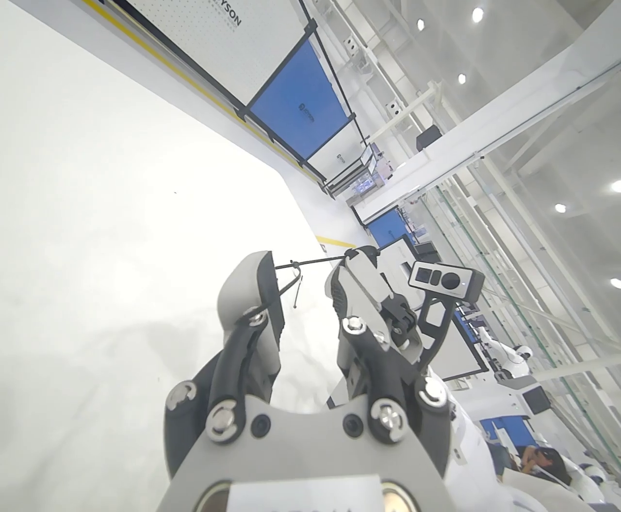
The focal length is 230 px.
1. Find the depth of the spot at pixel (126, 126). I need it in cm.
Its depth is about 29.0 centimetres.
2. How much farther than the spot at pixel (501, 121) is the spot at pixel (411, 138) from the camera? I need it in cm.
That's about 160.8 centimetres.
3. In this image, is the spot at pixel (153, 377) over 43 centimetres away from the camera? (yes/no)
no
4. Hey, which is nearer the camera, the spot at pixel (159, 291) or the spot at pixel (307, 351)?
Going with the spot at pixel (159, 291).
5. From where this photo was taken, how far away is the spot at pixel (153, 296)? I need it in cm.
Roughly 21.9 centimetres from the viewpoint.
6. Work out how far the spot at pixel (411, 138) is from the spot at pixel (153, 296). I need it in cm.
Close to 461.0 centimetres.
